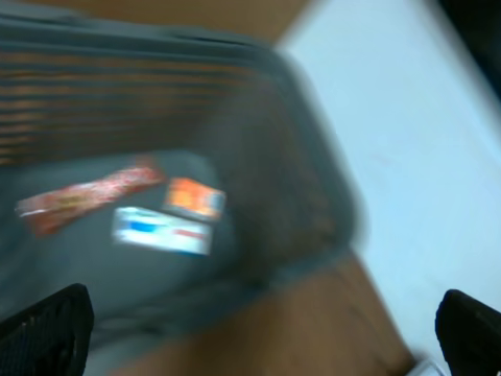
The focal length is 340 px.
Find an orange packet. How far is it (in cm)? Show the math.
Location: (194, 196)
Edges: (169, 191), (221, 208)
Apparent size = sqrt((221 - 169)^2 + (208 - 191)^2) = 55 px
True size: about 9.3 cm
Distance from the camera = focal length * true size / apparent size = 340 * 9.3 / 55 = 57.5 cm
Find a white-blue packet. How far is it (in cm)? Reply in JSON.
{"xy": [161, 230], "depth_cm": 52.4}
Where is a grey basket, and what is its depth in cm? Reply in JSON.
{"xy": [303, 166], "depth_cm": 45.8}
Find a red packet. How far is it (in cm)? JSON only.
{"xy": [87, 193], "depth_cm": 48.4}
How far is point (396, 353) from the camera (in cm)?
73.4
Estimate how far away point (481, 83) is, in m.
0.548
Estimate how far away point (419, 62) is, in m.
0.599
